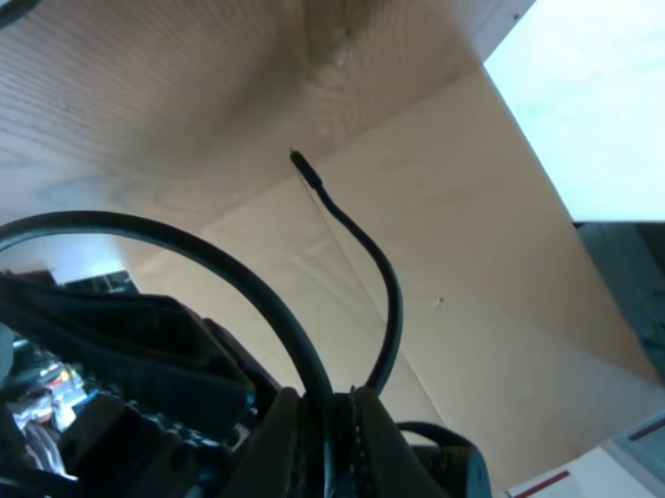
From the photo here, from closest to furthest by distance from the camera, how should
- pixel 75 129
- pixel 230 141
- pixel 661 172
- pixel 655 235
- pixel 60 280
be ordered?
pixel 75 129
pixel 230 141
pixel 661 172
pixel 60 280
pixel 655 235

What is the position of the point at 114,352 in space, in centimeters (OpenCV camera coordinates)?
(-5.9, 2.8, 12.1)

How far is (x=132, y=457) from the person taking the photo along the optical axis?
0.162 metres

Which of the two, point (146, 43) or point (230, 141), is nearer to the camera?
point (146, 43)

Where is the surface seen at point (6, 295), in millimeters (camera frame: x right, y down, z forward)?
(-83, 12, 112)

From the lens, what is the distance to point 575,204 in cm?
83.3

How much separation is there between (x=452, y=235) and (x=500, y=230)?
9.4 centimetres

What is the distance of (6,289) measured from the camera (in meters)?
0.114

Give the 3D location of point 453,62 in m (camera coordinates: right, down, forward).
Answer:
(0.191, -0.295, 0.712)

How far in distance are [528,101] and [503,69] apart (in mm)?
76

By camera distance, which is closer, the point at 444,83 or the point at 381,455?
the point at 381,455

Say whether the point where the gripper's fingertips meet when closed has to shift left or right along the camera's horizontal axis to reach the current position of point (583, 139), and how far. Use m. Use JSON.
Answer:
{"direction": "right", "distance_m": 0.390}

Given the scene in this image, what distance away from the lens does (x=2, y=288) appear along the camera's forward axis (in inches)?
4.47

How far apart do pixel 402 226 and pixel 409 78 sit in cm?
31.3

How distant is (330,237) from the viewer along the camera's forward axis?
0.899 metres

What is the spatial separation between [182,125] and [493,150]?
670 mm

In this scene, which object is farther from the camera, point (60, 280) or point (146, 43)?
point (60, 280)

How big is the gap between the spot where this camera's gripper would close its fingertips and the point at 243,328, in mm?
857

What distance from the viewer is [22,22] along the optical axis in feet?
0.581

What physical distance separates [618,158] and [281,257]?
593 mm

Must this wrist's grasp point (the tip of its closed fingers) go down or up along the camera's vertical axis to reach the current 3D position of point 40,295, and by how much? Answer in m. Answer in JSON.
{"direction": "up", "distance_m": 0.021}

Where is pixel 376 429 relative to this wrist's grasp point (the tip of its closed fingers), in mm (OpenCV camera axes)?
(10, -5, -23)

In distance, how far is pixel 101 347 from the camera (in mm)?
120

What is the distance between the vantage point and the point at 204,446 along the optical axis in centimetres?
14.0

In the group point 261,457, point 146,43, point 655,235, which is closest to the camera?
point 261,457

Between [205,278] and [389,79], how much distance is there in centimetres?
54.7

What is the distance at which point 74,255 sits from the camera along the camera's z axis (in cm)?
56.2
